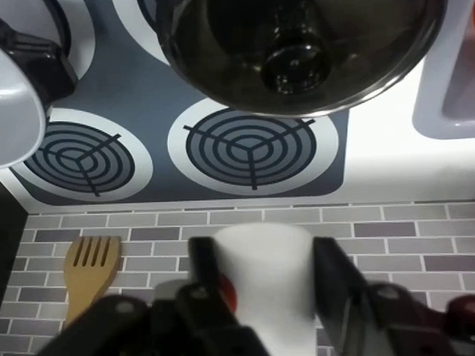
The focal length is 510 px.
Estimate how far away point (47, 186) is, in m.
0.43
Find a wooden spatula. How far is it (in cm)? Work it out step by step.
Position in the image: (92, 255)
Endpoints: (64, 280), (112, 280)
Size in the image = 112 - 64 = 48 px
Actual size ≈ 4.1 cm
Depth = focal length × actual size / size in the image = 510 × 4.1 / 48 = 43.6 cm
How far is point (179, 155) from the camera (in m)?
0.37
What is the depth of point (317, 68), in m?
0.22
